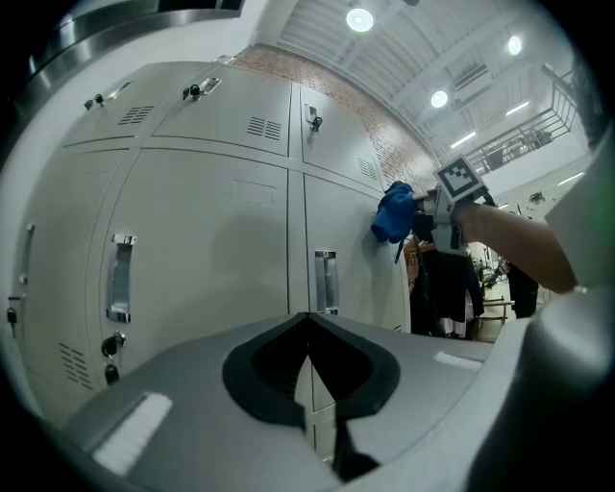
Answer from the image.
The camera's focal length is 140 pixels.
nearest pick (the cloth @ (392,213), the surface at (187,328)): The surface at (187,328)
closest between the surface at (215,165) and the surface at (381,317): The surface at (215,165)
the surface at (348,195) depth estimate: 30 cm
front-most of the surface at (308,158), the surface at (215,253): The surface at (215,253)
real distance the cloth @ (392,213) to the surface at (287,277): 23 cm
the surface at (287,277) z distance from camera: 20 cm
